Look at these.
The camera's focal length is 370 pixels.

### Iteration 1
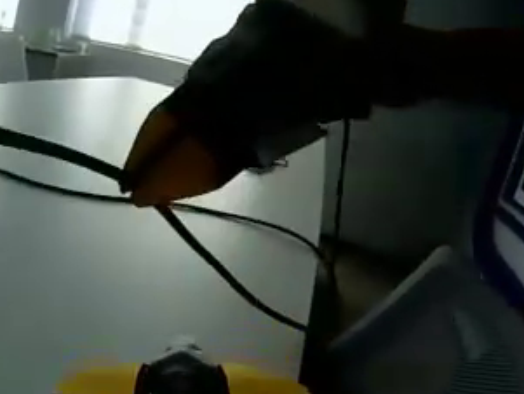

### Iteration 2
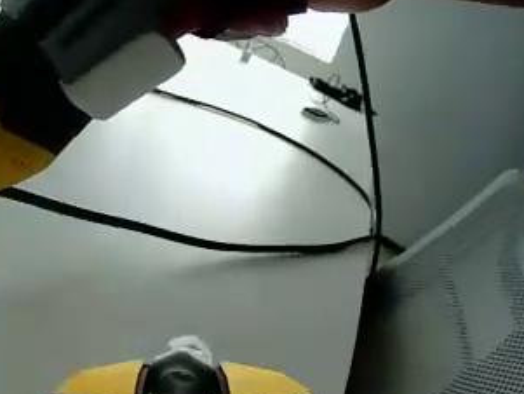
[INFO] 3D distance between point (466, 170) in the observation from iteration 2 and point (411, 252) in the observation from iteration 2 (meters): 2.21
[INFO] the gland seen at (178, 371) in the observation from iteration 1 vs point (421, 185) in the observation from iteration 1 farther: point (421, 185) in the observation from iteration 1
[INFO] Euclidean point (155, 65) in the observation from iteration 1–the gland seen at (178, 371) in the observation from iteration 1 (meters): 2.61
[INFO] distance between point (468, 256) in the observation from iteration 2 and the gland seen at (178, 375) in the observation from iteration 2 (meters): 0.29
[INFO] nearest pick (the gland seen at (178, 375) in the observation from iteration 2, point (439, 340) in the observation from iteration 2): gland seen at (178, 375) in the observation from iteration 2
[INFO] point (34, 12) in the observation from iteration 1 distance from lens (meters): 2.46
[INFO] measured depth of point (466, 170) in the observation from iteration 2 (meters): 2.17
